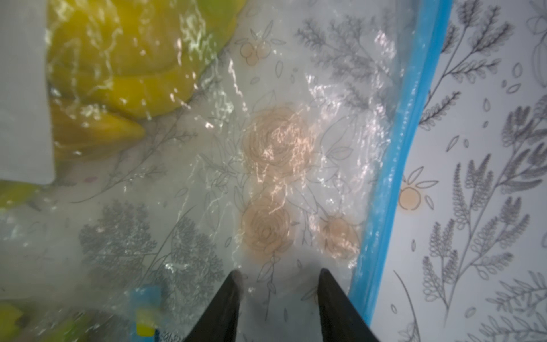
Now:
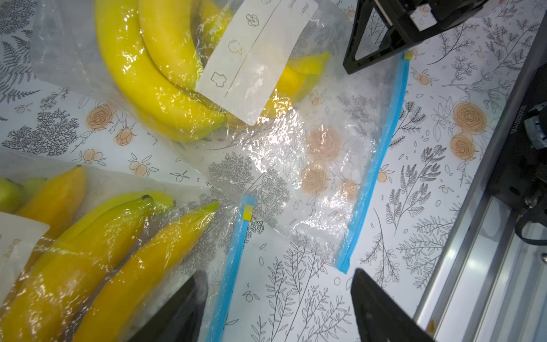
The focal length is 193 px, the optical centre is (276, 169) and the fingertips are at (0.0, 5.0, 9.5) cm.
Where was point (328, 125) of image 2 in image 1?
[283, 104]
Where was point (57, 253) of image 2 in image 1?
out of view
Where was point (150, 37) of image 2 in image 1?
out of view
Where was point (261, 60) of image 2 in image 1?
out of view
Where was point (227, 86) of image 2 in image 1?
out of view
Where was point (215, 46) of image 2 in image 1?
out of view
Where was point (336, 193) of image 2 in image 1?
[314, 250]
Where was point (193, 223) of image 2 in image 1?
out of view
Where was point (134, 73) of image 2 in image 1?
out of view
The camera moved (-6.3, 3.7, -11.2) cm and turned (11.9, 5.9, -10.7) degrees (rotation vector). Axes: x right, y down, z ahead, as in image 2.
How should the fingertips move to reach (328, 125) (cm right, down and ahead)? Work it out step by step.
Same point in image 1: (283, 104)
Lens distortion: small
Without the rotation = (283, 104) rotated by (-11.9, -5.9, 10.7) degrees = (271, 147)
Disparity in x = 271 - 328 = -57 px
Pixels from centre = 271 - 276 = -5 px
Depth = (focal length * move right - pixels from centre * move ahead) / disparity = (193 * (-6.3) - (-5) * (-11.2)) / (-57) = (-1215.9 - 56) / (-57) = -1271.9 / (-57) = 22.3 cm
Right of the camera: about 5.9 cm
Down from the camera: about -4.8 cm
Offset = (right, down, depth) - fingertips = (5.9, -4.8, 22.3) - (0.0, 5.0, 9.5) = (5.9, -9.8, 12.8) cm
If I closed now, would that point be between the fingertips? no
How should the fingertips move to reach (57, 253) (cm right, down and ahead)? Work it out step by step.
Same point in image 1: out of view, so can't triangulate
Estimated depth: about 12.6 cm
Right of the camera: about -14.4 cm
Down from the camera: about 5.2 cm
Offset = (right, down, depth) - fingertips = (-14.4, 5.2, 12.6) - (0.0, 5.0, 9.5) = (-14.4, 0.2, 3.1) cm
If I closed now, would that point be between the fingertips? no
